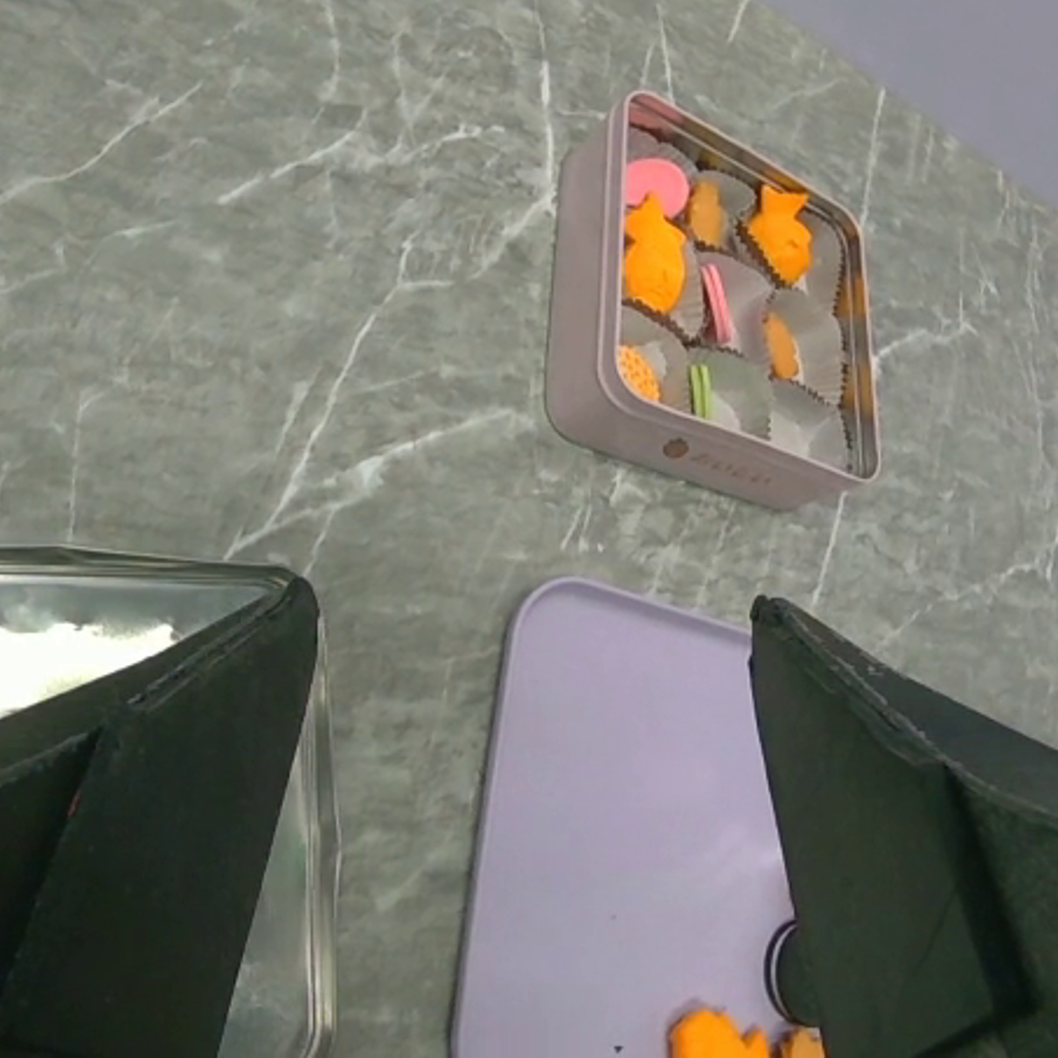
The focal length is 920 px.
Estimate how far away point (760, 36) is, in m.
0.651
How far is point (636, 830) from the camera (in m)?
0.411
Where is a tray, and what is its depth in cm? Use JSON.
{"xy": [629, 893], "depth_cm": 40.1}
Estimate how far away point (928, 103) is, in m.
0.760
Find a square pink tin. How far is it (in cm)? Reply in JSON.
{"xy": [599, 414], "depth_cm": 43.2}
